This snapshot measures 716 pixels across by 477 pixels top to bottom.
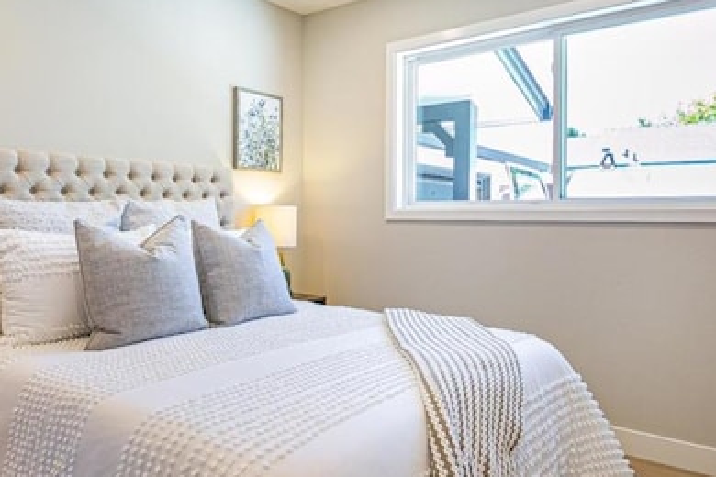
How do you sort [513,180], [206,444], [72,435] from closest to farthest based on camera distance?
[206,444] < [72,435] < [513,180]

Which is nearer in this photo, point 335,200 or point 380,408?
point 380,408

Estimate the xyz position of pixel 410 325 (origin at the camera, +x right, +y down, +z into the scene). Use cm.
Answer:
(19, 32, 215)

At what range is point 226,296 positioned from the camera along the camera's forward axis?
231cm

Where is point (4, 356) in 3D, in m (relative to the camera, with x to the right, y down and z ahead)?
(-1.13, 0.37, 1.76)

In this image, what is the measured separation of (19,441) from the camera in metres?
1.52

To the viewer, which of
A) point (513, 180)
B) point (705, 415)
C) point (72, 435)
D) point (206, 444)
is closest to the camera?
point (206, 444)

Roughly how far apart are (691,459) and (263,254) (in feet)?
7.10

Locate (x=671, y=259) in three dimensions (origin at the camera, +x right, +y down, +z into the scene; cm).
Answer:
(146, 9, 276)

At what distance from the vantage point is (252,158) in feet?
12.1

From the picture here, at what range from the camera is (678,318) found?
2757 millimetres

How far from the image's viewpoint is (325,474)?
109cm

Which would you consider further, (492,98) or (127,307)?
(492,98)

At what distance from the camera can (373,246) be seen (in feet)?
12.3

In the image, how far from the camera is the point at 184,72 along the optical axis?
10.6 ft

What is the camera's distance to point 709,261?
8.76 feet

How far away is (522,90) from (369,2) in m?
1.20

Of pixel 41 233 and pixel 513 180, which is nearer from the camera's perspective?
pixel 41 233

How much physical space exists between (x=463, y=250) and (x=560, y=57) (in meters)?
1.20

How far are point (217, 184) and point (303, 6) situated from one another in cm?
146

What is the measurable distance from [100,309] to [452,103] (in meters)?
2.51

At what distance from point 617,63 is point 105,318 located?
8.97ft

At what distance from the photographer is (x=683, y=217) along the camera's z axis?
8.90 ft
